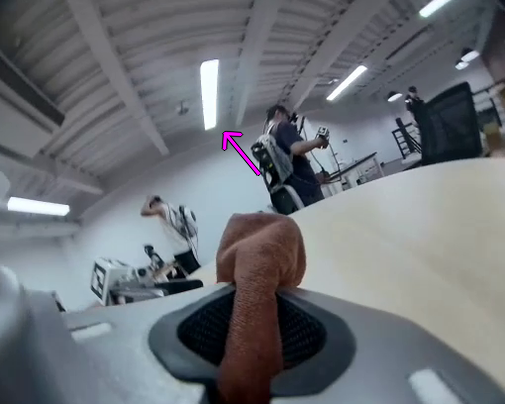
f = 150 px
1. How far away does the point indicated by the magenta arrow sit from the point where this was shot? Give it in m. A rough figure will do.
3.5 metres
